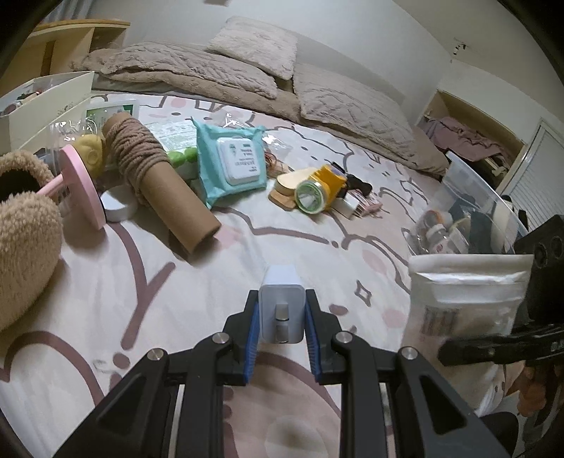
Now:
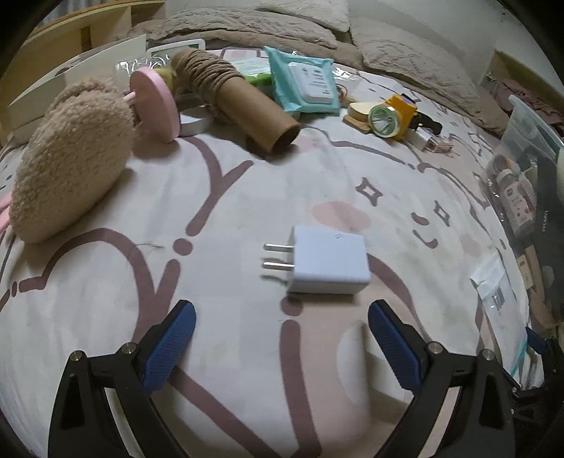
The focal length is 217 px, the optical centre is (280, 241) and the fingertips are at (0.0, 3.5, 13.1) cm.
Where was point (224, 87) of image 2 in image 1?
[148, 176]
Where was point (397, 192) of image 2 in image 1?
[317, 284]
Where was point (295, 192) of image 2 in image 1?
[214, 302]
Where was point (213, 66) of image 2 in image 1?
[140, 147]
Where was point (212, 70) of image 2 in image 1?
[138, 152]
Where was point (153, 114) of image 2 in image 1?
[80, 199]
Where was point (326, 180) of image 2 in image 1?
[244, 285]
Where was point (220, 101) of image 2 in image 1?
[144, 191]
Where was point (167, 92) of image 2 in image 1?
[90, 186]
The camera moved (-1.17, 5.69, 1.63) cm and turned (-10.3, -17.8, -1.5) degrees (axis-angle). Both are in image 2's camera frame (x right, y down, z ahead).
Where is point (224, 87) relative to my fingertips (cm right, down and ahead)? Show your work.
Match in image 1: (148, 176)
Lens distortion: too large to triangulate
Depth ≈ 17.2 cm
Right of the camera ≈ -5.6 cm
Down from the camera ≈ -15.5 cm
From the fingertips = (right, down, depth) - fingertips = (-5.6, -15.5, 17.2) - (0.0, 3.5, 13.1) = (-5.6, -19.0, 4.1) cm
Between the fingers? no
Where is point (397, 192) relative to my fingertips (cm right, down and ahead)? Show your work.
Match in image 1: (317, 284)
Lens distortion: too large to triangulate
Depth ≈ 19.3 cm
Right of the camera ≈ 11.9 cm
Down from the camera ≈ -5.0 cm
From the fingertips = (right, down, depth) - fingertips = (11.9, -5.0, 19.3) - (0.0, 3.5, 13.1) = (11.9, -8.5, 6.2) cm
Between the fingers? no
